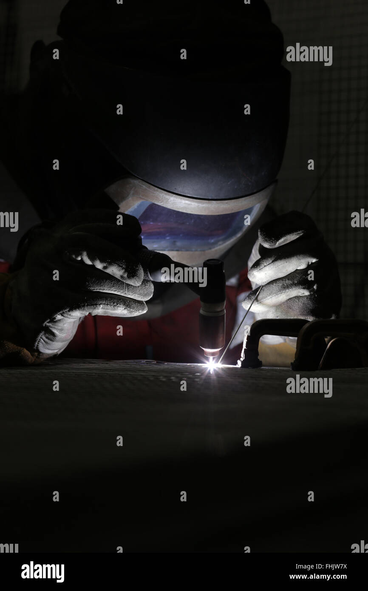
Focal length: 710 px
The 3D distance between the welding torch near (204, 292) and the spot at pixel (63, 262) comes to 14.0 centimetres.
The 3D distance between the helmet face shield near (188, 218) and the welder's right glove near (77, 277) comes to 18.9 centimetres.
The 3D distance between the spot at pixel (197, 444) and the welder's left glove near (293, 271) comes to 38.8 centimetres.
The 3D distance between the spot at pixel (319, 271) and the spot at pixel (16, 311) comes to 32.2 centimetres.
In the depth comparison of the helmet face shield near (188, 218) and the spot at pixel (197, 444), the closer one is the spot at pixel (197, 444).
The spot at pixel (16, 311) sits 71.8 centimetres from the camera.
